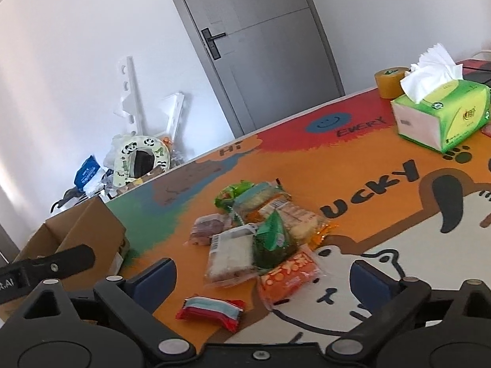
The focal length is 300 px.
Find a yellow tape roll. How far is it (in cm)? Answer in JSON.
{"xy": [387, 79], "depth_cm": 53.9}
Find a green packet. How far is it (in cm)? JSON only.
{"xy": [273, 245], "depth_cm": 26.6}
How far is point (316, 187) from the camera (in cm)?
38.7
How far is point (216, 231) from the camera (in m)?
0.357
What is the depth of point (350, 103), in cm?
61.6
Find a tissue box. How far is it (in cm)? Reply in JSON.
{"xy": [455, 110], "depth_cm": 30.5}
